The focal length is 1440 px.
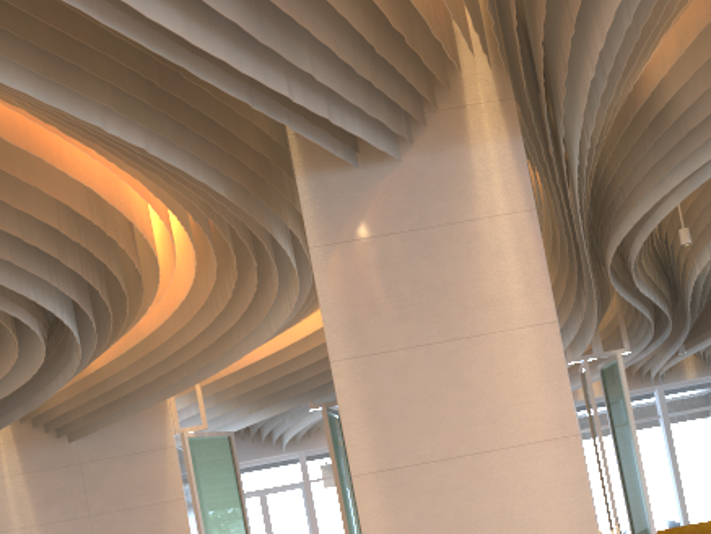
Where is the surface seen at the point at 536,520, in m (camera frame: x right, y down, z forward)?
(0.96, 1.34, 7.57)

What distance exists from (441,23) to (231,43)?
1816 millimetres

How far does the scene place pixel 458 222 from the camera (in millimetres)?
7903

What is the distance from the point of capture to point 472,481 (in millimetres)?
7618

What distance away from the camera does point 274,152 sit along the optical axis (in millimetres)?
8549

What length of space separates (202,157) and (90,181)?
1.58m

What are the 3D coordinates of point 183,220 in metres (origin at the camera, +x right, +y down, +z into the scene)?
(-1.18, -0.30, 10.23)

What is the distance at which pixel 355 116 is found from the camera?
740 centimetres

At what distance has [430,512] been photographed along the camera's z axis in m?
7.59

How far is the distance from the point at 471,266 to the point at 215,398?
36.1 feet

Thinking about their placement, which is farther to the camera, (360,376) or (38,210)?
(38,210)

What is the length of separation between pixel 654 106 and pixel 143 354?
687cm

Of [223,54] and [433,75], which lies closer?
[223,54]

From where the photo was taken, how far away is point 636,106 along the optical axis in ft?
30.5

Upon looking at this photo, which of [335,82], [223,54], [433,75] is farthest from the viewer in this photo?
[433,75]

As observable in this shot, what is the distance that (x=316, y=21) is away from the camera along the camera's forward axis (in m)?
6.50

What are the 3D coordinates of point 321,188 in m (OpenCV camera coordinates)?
(-0.18, -0.42, 7.95)

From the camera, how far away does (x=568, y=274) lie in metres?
14.8

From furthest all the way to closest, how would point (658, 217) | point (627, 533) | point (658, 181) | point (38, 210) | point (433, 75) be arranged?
point (627, 533)
point (658, 217)
point (658, 181)
point (38, 210)
point (433, 75)

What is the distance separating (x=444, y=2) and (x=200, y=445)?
11.4 meters

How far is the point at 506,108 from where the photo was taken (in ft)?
26.3

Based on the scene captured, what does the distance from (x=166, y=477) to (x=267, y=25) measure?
1188 centimetres
